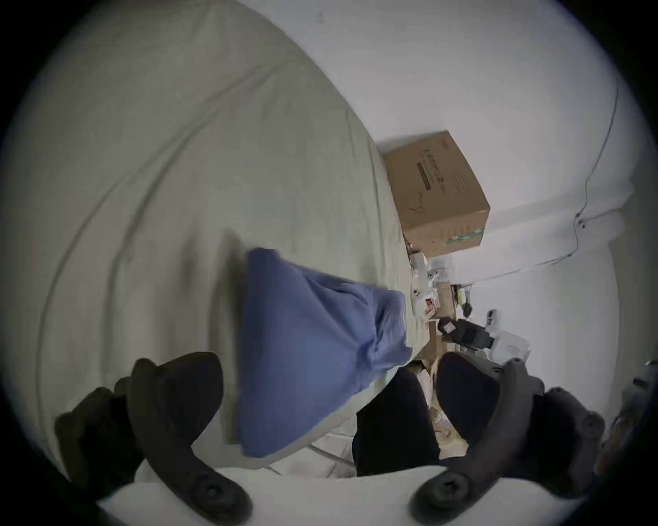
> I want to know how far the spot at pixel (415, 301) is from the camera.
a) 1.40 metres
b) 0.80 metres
b
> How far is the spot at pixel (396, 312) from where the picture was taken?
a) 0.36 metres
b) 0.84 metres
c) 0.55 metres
a
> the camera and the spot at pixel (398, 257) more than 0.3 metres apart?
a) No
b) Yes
b
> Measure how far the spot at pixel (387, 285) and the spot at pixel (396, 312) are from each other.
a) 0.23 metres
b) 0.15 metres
b
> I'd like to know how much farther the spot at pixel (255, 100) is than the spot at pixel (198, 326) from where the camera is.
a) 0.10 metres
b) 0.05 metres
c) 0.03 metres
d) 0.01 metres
a
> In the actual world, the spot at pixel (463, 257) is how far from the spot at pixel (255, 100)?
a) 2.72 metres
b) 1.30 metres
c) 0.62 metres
a
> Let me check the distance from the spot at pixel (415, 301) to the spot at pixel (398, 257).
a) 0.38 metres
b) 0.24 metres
b
